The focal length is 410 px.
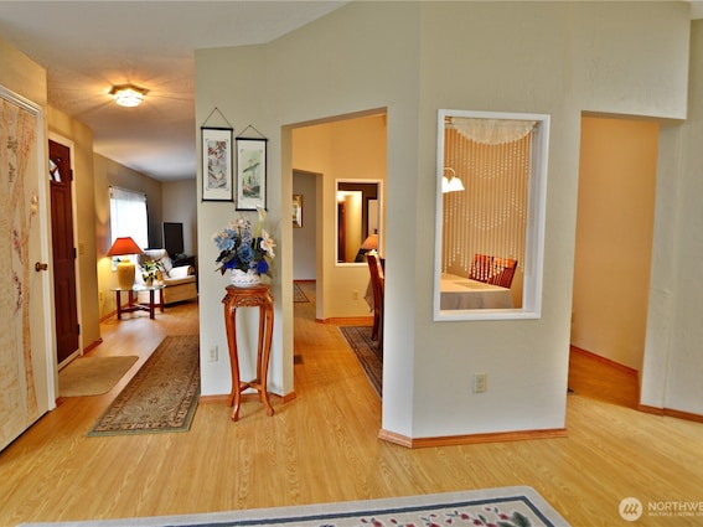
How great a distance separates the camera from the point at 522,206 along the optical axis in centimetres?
266

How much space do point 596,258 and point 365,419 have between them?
9.88 feet

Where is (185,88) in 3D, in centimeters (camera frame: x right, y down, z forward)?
(-146, -153, 351)

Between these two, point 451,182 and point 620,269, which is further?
point 620,269

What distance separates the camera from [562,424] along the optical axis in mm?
2696

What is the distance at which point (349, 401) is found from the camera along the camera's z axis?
10.4 feet

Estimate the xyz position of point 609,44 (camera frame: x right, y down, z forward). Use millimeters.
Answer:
(1594, -1359, 2583)

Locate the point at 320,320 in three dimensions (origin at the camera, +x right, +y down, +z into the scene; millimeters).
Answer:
(-449, 817, 5791)

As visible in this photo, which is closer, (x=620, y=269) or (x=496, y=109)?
(x=496, y=109)

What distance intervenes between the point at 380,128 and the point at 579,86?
3.56 meters

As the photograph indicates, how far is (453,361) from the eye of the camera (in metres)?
2.55

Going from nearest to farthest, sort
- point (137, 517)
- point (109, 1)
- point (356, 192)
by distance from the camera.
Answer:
point (137, 517) < point (109, 1) < point (356, 192)

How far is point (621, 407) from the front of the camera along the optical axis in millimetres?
3130

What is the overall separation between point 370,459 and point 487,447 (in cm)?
76

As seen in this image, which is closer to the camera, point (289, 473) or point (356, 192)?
point (289, 473)

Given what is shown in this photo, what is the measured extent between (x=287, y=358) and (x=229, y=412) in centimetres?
55

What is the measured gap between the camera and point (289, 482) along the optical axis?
2.14m

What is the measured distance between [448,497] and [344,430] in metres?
0.84

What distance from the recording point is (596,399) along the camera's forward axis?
3.26m

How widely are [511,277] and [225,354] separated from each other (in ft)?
7.62

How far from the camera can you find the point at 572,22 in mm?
2512

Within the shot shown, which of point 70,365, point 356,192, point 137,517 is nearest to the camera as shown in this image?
point 137,517

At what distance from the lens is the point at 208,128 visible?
9.67ft
